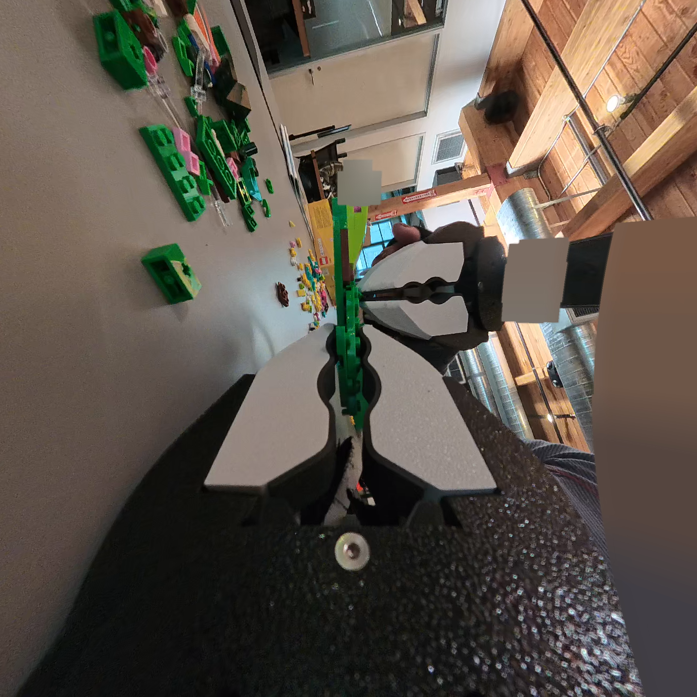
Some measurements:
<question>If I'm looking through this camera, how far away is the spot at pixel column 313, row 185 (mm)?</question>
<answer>~2719 mm</answer>
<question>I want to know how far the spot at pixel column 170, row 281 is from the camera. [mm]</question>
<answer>~93 mm</answer>
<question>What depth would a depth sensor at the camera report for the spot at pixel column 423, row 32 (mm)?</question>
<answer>~3182 mm</answer>
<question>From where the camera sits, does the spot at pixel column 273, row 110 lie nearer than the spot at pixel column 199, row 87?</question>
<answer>No</answer>
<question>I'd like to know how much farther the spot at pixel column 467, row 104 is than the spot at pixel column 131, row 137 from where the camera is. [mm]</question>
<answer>~3986 mm</answer>
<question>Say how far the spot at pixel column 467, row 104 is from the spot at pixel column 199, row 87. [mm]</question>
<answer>~5399 mm</answer>
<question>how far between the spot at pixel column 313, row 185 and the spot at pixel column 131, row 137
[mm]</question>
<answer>~3004 mm</answer>
